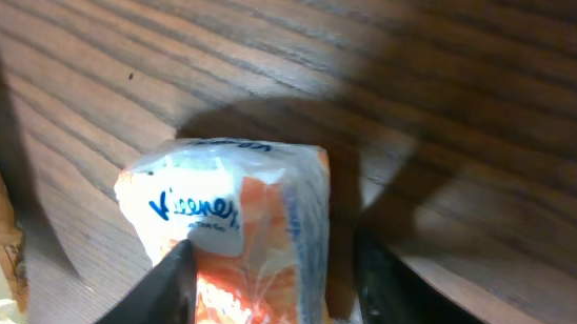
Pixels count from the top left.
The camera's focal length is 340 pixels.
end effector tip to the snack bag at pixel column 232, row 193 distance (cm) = 2.8
